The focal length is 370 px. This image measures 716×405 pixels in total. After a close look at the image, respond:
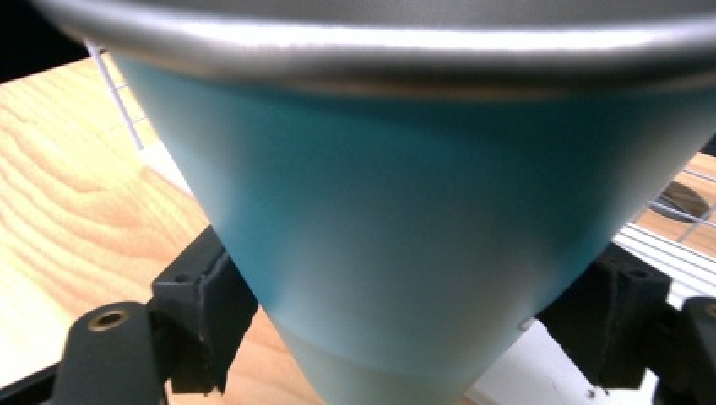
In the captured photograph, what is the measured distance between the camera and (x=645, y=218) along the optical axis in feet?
0.862

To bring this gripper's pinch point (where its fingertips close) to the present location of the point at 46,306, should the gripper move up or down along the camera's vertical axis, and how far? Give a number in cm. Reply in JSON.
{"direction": "down", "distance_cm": 5.1}

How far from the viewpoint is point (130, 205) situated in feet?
0.835

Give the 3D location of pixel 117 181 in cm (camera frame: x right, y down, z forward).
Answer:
(-17.8, -1.5, 27.1)

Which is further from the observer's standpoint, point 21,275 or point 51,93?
point 51,93

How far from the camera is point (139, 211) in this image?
0.822 feet

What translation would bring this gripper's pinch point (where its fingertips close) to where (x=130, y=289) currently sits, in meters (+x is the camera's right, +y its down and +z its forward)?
(-0.138, 0.043, 0.096)

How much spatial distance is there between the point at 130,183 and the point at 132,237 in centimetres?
5.5

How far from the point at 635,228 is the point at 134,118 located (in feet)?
1.326

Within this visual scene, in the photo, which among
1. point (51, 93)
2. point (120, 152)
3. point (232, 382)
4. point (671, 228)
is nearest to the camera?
point (232, 382)

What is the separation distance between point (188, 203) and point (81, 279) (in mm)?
76

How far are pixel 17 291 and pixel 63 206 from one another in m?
0.067

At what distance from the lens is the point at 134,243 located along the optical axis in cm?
23.1

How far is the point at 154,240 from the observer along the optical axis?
23.3 cm

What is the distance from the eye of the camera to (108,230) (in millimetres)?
238

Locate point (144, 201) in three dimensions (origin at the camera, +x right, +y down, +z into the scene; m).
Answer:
(-0.150, 0.000, 0.258)

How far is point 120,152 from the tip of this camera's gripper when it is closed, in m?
0.274

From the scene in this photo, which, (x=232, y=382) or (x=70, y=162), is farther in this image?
(x=70, y=162)

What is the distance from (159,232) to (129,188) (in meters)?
0.055

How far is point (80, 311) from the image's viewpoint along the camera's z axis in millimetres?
198

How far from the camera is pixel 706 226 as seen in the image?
258 millimetres

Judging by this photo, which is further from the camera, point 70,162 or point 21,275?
point 70,162

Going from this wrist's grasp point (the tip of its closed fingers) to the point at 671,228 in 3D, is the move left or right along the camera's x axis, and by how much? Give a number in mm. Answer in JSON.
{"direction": "right", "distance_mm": 213}

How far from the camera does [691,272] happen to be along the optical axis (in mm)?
213

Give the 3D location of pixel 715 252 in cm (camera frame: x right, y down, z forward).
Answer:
(23.4, 3.3, 23.9)

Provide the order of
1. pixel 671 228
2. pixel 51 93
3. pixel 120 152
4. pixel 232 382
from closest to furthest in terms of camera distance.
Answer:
pixel 232 382
pixel 671 228
pixel 120 152
pixel 51 93
